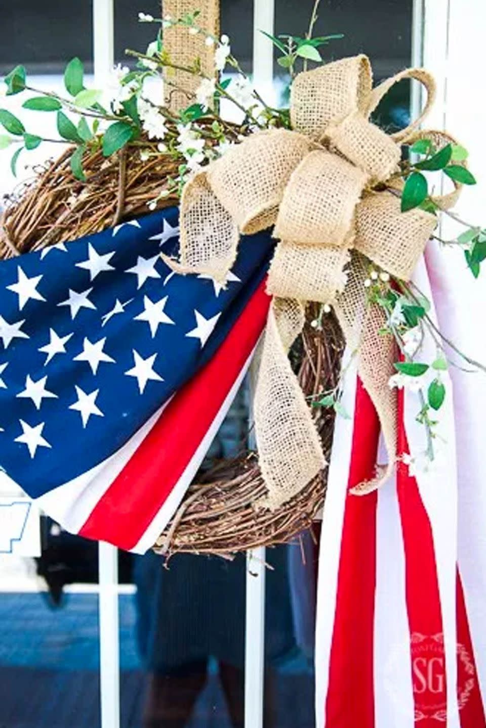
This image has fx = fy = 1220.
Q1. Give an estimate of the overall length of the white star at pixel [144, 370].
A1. 0.04 metres.

